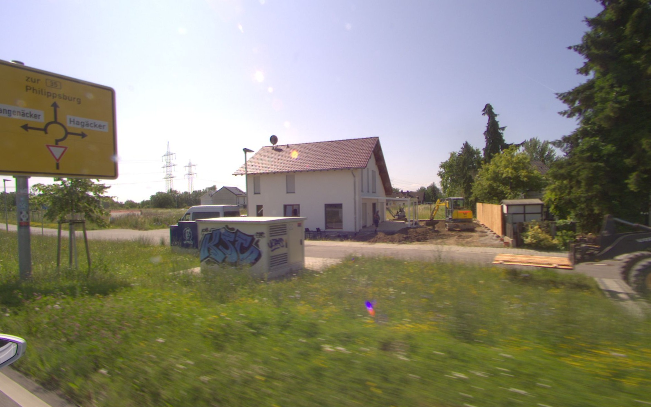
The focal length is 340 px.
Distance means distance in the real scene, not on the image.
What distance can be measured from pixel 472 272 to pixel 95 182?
11.3 meters

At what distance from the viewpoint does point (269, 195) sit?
3034cm

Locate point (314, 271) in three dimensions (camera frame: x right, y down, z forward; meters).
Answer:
(-0.34, 2.00, 10.35)

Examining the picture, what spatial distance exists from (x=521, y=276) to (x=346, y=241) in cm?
1422

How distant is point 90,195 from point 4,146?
3234 mm

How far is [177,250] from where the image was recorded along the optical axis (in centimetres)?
1432

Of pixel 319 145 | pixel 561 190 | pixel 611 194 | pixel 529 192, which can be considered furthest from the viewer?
pixel 319 145

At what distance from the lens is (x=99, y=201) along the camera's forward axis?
10737 mm

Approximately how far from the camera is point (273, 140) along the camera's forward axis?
34.4 meters

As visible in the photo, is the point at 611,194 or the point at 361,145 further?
the point at 361,145

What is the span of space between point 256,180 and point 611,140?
2471cm

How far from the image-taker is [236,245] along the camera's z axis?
37.3ft

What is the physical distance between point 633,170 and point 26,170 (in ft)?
71.8

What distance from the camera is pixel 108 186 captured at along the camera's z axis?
35.1 ft

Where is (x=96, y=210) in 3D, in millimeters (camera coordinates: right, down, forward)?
(-7494, 203, 11129)

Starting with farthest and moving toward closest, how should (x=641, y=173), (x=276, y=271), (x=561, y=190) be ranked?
(x=561, y=190), (x=641, y=173), (x=276, y=271)

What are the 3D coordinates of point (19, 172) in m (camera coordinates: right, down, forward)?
(-6.93, -0.66, 7.72)

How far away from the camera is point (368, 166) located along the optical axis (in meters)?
30.9

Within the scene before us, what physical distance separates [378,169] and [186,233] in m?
23.0

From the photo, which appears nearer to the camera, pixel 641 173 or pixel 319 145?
pixel 641 173

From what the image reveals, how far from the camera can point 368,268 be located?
11053mm

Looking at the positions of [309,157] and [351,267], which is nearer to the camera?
[351,267]

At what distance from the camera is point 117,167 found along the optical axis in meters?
9.47
